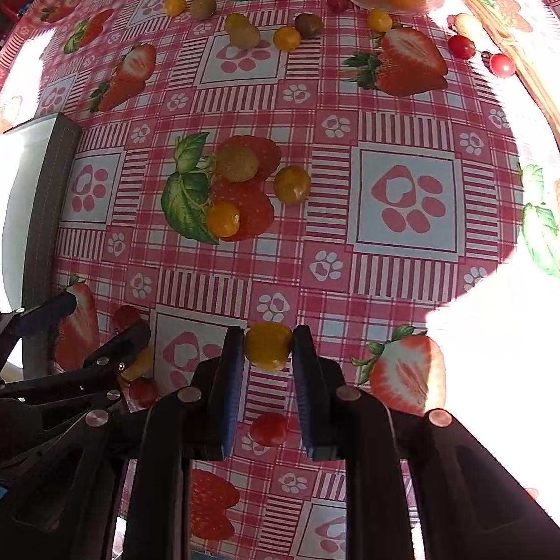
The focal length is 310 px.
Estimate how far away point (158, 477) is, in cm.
4.5
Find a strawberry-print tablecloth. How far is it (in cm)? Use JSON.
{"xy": [402, 129], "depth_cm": 17.7}
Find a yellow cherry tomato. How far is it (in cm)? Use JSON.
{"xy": [268, 346], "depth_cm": 11.3}
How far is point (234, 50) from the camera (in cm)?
21.5
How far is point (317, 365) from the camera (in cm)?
8.9
